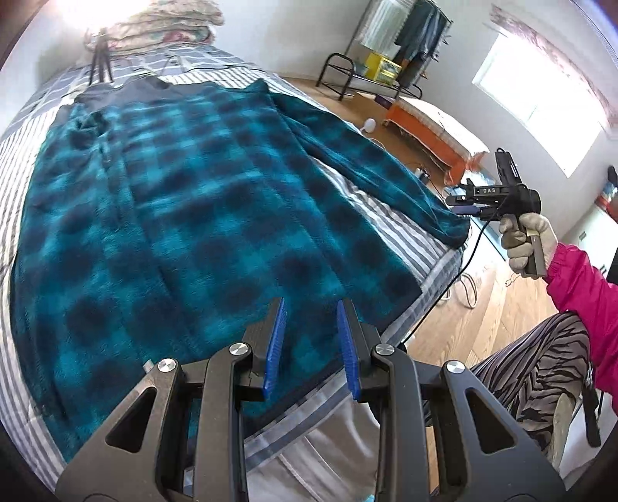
**How much distance separates the camera from the spot at pixel (491, 195), in inches?**
about 12.4 in

**How distant is the spot at pixel (302, 225) from the spot at pixel (491, 195), in inches?**
about 13.2 in

**Please tell me the depth of the spot at pixel (286, 45) as seen from the camera. Use inches.**
about 61.2 in

**From the camera's point of view, is the spot at pixel (466, 232) or the spot at pixel (288, 77) farther away?**
the spot at pixel (288, 77)

